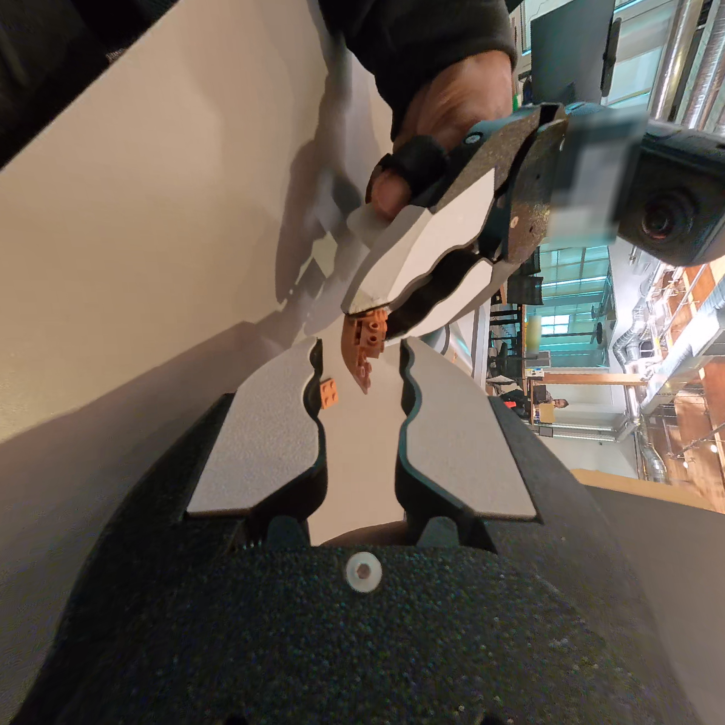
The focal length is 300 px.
The spot at pixel (x=172, y=310) sits 11.6 centimeters from the camera.
In this image, the depth of the spot at pixel (x=402, y=76) is roughly 18.5 centimeters.
From where the picture was taken, the spot at pixel (x=301, y=255) is about 18.0 centimeters away.
The additional distance from the camera to the spot at pixel (x=518, y=191), beyond the spot at pixel (x=182, y=299), is 3.2 centimeters.
